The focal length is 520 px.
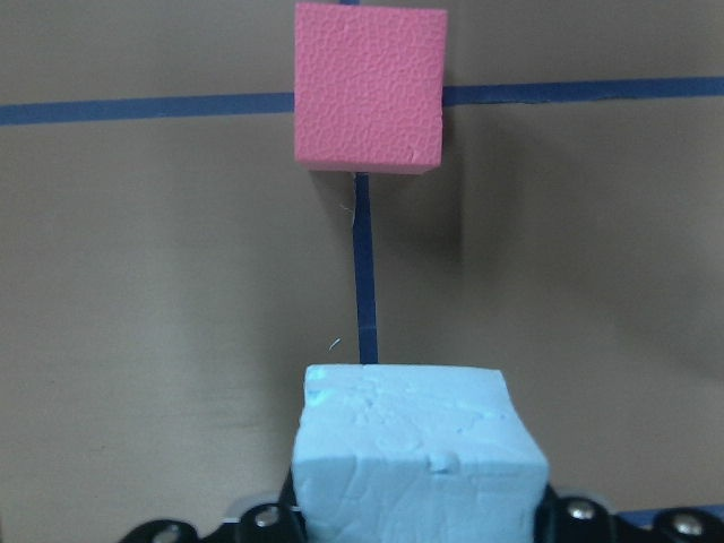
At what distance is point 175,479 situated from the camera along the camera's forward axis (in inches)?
11.28

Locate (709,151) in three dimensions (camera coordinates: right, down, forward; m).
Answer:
(0.181, -0.064, 0.274)

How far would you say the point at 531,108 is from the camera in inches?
10.55

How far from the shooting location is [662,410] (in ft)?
0.959

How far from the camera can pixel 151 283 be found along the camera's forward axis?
27.2 cm

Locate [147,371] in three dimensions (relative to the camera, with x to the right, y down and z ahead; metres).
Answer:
(-0.115, 0.052, 0.278)

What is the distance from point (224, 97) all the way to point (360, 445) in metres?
0.202

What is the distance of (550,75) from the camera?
266 millimetres

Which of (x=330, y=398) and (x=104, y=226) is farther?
(x=104, y=226)

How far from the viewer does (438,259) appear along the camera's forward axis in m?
0.276

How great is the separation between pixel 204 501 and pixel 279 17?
0.258 meters

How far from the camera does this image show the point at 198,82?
0.260 meters

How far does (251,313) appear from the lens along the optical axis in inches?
10.87

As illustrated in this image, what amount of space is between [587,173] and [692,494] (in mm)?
195

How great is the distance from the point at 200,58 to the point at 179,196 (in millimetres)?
69

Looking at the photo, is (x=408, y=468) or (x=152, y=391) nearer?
(x=408, y=468)

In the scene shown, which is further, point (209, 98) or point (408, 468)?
point (209, 98)

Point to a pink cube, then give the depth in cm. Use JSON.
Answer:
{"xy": [369, 85], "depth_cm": 20.5}
